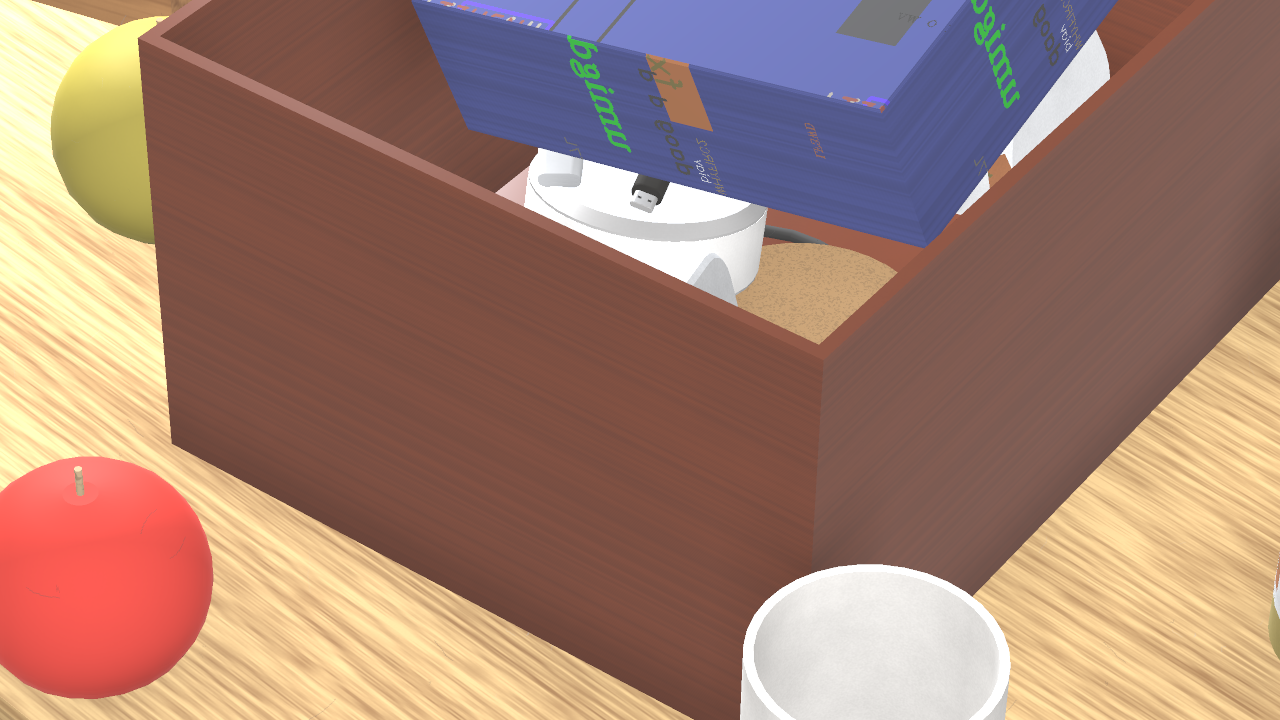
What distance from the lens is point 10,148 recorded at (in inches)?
57.53

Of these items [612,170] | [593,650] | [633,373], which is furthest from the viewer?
[612,170]

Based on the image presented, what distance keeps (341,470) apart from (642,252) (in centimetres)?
13.4

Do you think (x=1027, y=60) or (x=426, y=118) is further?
(x=426, y=118)

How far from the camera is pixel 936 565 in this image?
1246 mm

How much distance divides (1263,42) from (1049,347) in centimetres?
13.7

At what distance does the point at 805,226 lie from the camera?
4.683 ft

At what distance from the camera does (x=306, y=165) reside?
1208mm

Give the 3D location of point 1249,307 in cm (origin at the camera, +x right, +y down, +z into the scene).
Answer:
(21.8, -1.9, 139.7)

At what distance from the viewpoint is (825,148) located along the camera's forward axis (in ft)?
4.04

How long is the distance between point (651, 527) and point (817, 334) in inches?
7.39

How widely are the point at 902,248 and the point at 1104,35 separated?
0.14 metres

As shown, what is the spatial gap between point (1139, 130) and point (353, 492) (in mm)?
282

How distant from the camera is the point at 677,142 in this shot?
1.28 metres

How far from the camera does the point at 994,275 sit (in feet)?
3.90

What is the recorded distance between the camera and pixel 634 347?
1.16 meters

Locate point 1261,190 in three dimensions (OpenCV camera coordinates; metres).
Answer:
(0.216, -0.059, 1.358)

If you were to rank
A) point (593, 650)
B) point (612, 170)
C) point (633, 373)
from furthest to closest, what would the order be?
point (612, 170) > point (593, 650) > point (633, 373)

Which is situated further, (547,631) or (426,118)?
(426,118)

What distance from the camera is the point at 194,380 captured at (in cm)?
130.7

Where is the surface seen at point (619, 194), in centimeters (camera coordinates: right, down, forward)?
(-0.7, -5.7, 135.2)

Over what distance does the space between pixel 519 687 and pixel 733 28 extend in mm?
222

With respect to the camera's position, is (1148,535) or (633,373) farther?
(1148,535)
